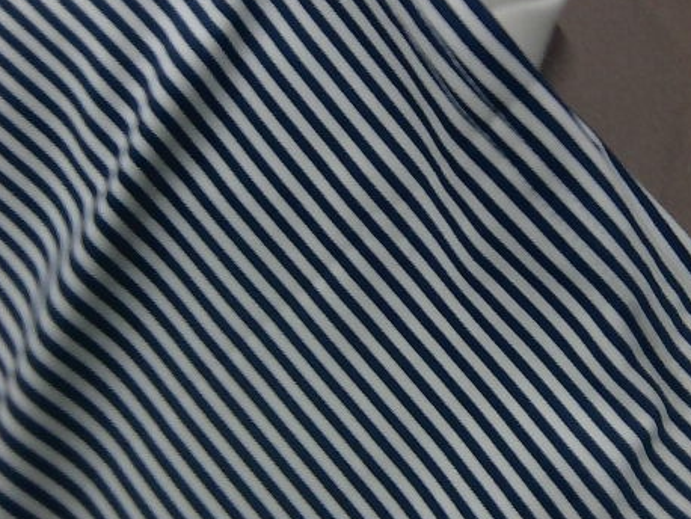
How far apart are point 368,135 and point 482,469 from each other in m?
0.10

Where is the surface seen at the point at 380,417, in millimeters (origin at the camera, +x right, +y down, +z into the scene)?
(10, 46, 205)

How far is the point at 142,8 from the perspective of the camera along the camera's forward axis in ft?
0.69

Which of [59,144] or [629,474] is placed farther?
[59,144]

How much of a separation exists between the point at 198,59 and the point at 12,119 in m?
0.06

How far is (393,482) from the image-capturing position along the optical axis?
206mm

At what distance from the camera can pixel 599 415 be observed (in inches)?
7.72

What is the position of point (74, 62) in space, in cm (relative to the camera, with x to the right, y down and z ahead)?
(-8.1, -5.9, 21.6)

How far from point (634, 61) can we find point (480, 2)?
0.05 meters

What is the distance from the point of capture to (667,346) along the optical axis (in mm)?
192

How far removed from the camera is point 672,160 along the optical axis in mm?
187

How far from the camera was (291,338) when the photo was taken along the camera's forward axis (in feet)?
0.68

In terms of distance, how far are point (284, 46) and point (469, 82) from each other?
0.06 m

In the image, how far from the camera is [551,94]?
0.19m

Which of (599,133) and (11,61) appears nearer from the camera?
(599,133)

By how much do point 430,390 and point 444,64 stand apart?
0.305 feet

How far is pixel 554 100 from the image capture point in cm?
18.7

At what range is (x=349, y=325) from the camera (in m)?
0.20

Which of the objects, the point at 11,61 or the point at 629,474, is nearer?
the point at 629,474

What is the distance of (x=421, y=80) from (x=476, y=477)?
11.6 centimetres

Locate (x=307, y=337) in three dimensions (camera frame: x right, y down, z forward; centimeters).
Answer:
(-1.1, 2.3, 20.6)
